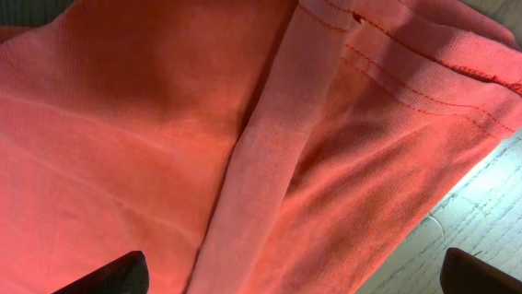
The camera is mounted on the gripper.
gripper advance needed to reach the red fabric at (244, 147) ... 0.072m
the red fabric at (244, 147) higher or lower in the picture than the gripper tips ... Higher
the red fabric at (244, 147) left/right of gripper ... Left
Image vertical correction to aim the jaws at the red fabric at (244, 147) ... Up
